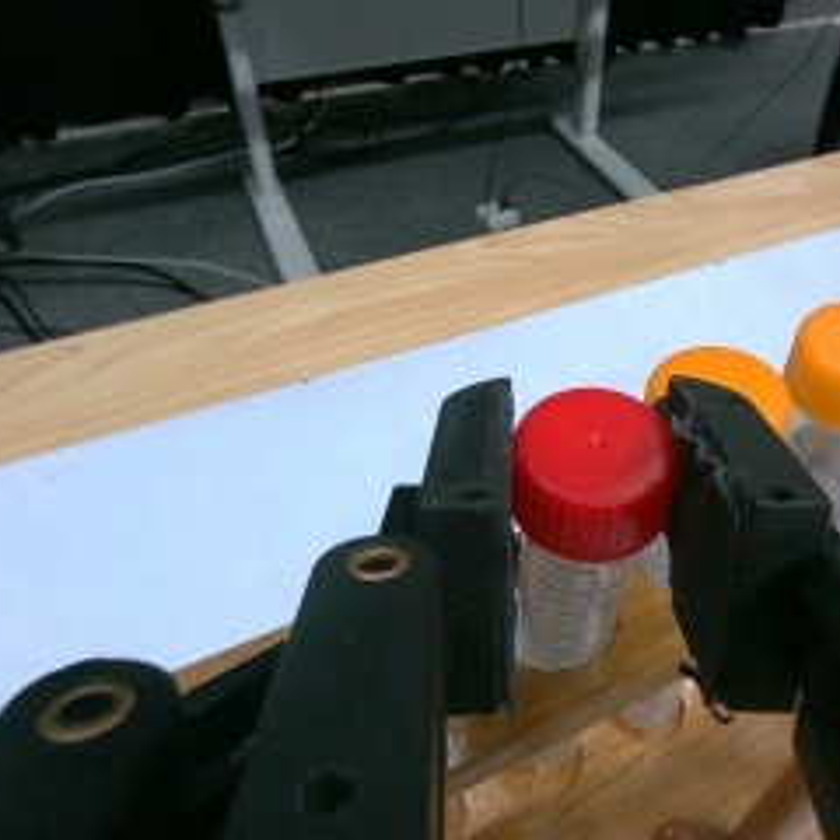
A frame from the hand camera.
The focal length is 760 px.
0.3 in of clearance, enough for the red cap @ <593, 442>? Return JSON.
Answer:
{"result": false}
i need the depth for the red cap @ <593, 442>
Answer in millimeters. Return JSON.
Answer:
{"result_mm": 88}
